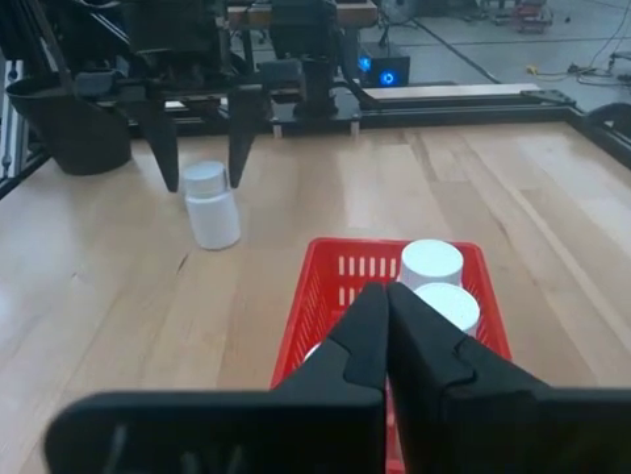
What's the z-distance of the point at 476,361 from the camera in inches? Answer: 2.5
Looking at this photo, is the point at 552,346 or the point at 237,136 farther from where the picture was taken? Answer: point at 237,136
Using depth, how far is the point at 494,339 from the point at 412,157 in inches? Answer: 13.7
